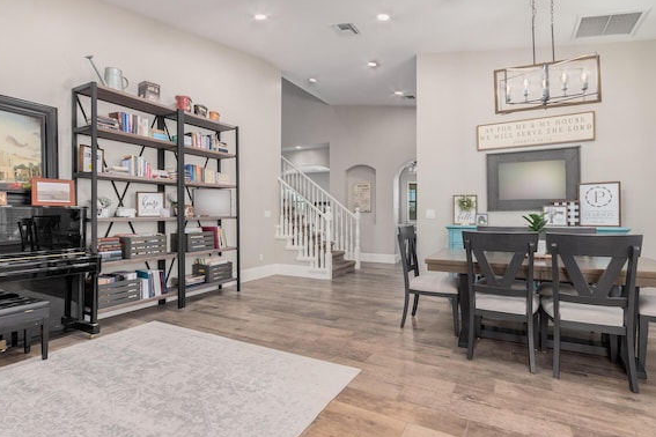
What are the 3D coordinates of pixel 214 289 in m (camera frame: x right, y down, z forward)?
(-1.66, 1.04, 5.15)

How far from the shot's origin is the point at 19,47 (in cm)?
325

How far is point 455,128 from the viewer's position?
537 cm

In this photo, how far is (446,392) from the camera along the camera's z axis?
2.22m

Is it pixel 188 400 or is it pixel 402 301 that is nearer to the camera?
pixel 188 400

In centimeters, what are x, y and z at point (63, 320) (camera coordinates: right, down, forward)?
(-249, 96, 327)

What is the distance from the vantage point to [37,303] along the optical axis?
8.72 ft

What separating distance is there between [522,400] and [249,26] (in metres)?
4.95

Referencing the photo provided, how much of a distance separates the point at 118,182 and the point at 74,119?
0.75 m

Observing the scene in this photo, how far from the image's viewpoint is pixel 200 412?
1971 millimetres

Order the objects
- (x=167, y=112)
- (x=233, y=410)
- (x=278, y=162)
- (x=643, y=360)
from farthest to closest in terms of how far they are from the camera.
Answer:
(x=278, y=162), (x=167, y=112), (x=643, y=360), (x=233, y=410)

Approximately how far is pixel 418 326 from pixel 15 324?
131 inches

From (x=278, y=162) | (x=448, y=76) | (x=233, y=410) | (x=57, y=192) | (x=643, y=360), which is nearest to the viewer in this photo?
(x=233, y=410)

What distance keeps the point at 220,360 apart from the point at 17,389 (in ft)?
4.07

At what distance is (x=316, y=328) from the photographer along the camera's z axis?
3442 millimetres

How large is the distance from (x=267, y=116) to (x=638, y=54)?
207 inches

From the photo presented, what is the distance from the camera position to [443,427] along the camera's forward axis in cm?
186

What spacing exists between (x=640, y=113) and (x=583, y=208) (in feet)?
4.42

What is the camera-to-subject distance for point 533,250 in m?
2.48

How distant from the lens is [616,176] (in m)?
4.66

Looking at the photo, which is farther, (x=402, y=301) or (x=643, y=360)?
(x=402, y=301)

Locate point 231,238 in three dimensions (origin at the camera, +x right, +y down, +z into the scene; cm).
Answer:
(-150, 32, 551)

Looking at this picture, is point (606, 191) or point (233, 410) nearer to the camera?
point (233, 410)
